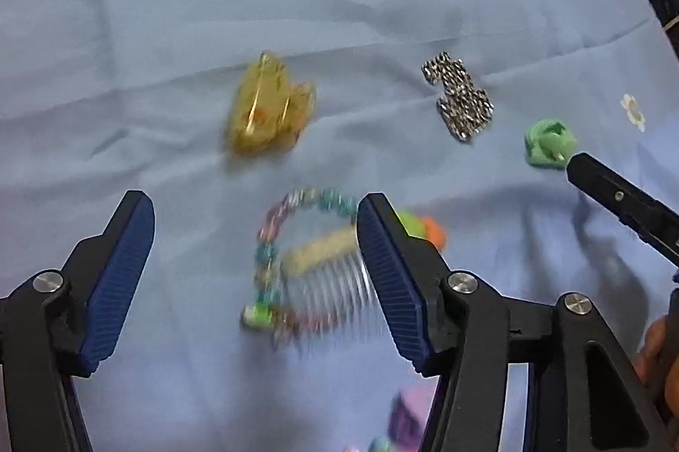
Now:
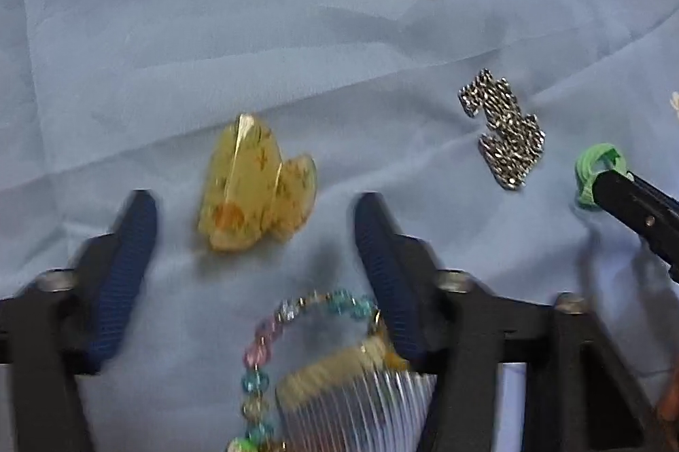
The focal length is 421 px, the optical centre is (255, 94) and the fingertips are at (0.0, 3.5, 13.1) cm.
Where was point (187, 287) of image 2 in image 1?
[215, 178]
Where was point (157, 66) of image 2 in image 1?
[200, 22]
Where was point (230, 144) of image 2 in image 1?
[255, 73]
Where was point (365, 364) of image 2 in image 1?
[350, 245]
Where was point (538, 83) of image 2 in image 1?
[491, 68]
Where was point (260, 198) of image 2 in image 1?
[277, 109]
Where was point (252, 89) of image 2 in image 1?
[268, 44]
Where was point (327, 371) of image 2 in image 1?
[322, 252]
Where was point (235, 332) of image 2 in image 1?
[251, 215]
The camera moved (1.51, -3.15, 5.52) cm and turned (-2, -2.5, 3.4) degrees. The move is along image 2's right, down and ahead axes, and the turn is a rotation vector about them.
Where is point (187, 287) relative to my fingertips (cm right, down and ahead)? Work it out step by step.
In image 1: (215, 178)
Lens distortion: too large to triangulate
Estimated depth ~ 12.2 cm
Right of the camera ~ -2.2 cm
Down from the camera ~ 6.1 cm
Offset = (right, down, depth) - fingertips = (-2.2, 6.1, 12.2) - (0.0, 3.5, 13.1) = (-2.2, 2.6, -0.9) cm
Between the fingers? no
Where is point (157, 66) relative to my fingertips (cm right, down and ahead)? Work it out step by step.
In image 1: (200, 22)
Lens distortion: small
Without the rotation = (200, 22) rotated by (2, 2.5, -3.4) degrees = (214, 10)
Shift in x = 214 - 157 = 57 px
Pixels from centre = 214 - 255 = -41 px
Depth = (focal length * move right - pixels from centre * move ahead) / shift = (421 * 1.51 - (-41) * 5.52) / 57 = (635.71 - (-226.32)) / 57 = 862.03 / 57 = 15.1 cm
Right of the camera = (x - centre x) * depth / focal length = (157 - 255) * 15.1 / 421 = -3.5 cm
Down from the camera = (y - centre y) * depth / focal length = (66 - 94) * 15.1 / 421 = -1.0 cm
Offset = (right, down, depth) - fingertips = (-3.5, -1.0, 15.1) - (0.0, 3.5, 13.1) = (-3.5, -4.5, 2.0) cm
Between the fingers? no
